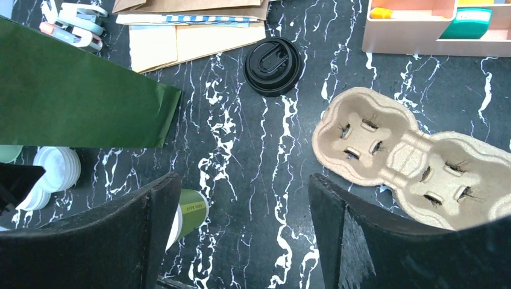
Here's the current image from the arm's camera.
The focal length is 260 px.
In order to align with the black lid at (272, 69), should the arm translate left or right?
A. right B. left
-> A.
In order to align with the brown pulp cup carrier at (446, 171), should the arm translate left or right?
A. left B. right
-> B.
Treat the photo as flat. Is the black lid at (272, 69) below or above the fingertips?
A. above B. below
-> A.
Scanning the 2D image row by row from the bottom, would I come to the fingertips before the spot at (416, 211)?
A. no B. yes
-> A.
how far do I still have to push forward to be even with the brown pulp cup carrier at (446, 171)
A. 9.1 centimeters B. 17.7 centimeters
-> A.
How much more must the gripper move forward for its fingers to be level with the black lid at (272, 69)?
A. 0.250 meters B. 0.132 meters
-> A.
